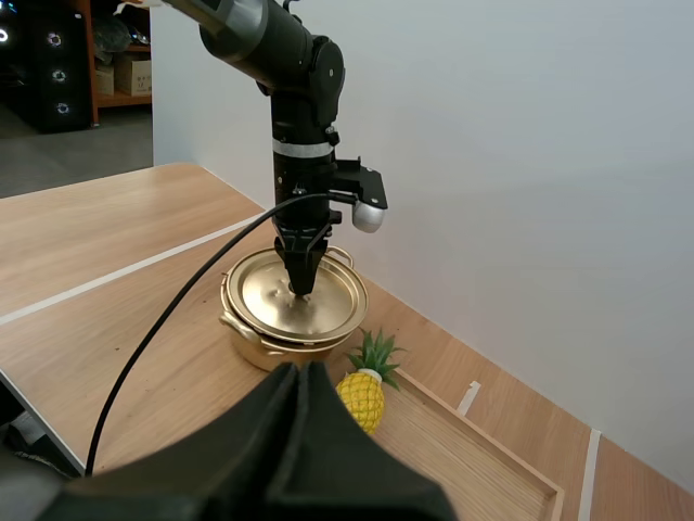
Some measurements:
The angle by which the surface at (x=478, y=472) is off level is 0 deg.
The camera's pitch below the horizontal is 34 deg.
